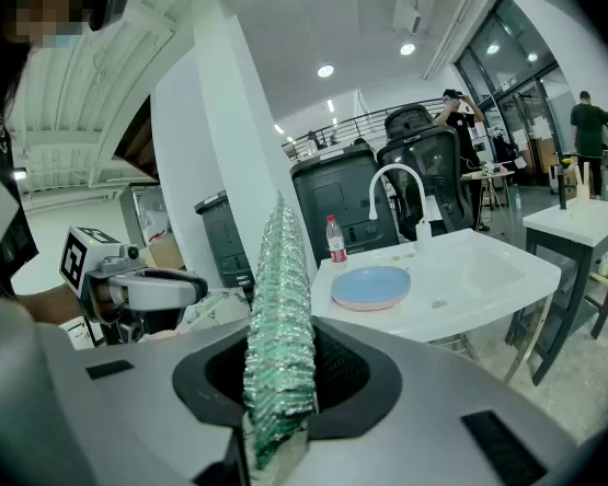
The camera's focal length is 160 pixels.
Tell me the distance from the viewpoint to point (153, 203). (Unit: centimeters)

Roughly 154.9 cm.

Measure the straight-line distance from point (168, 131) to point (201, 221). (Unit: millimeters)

Roughly 875 mm.

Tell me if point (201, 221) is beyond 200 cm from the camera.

No.

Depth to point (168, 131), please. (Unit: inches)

It's roughly 38.3 in from the lens.

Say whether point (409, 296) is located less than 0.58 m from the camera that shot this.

Yes.

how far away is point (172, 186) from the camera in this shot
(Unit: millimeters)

1039 mm or so.

